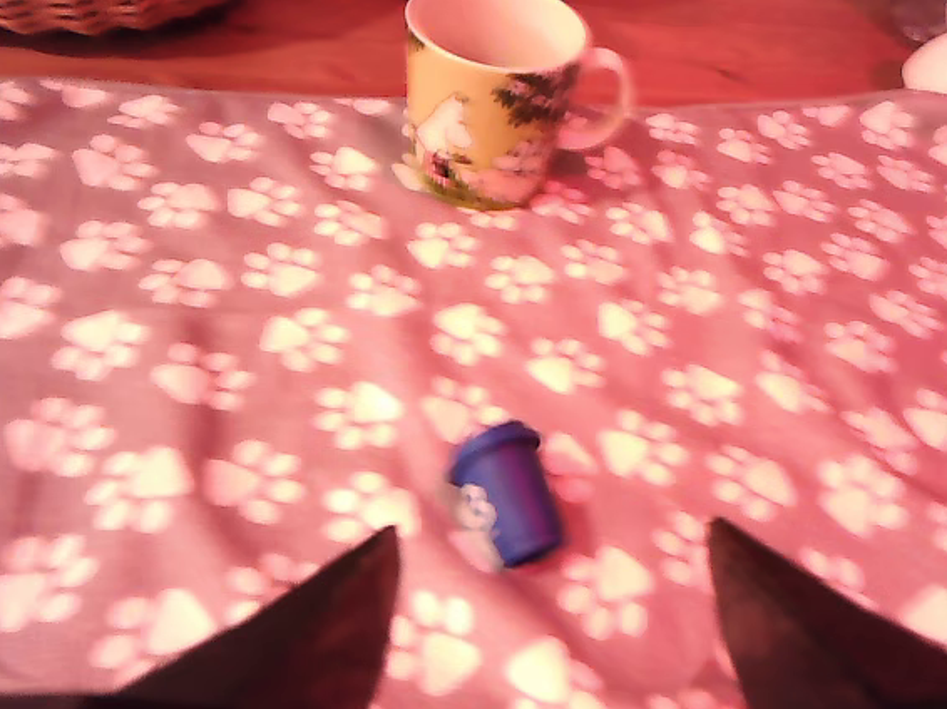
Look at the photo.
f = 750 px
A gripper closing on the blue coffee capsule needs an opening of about 29 mm.
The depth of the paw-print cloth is 332 mm.
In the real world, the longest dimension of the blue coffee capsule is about 47 mm.
